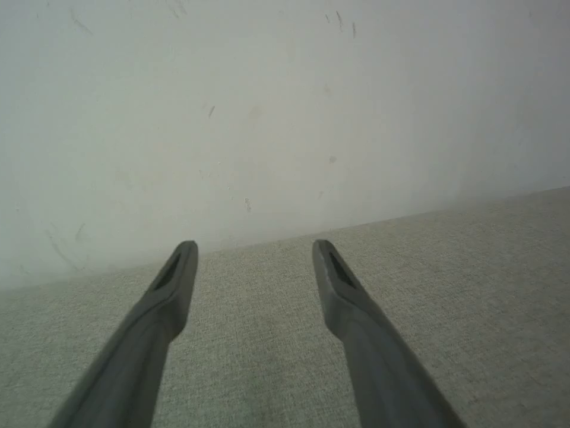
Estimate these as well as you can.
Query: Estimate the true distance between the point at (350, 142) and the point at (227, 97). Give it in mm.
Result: Somewhere around 169 mm.
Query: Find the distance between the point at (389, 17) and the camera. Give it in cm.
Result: Its depth is about 33.9 cm.
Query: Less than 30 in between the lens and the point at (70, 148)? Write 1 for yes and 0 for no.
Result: 1
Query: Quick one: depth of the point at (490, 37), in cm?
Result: That's 38.3 cm.
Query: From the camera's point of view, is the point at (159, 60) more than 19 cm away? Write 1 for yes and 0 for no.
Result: 1
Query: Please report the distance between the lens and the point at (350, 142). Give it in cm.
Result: 39.0 cm from the camera.
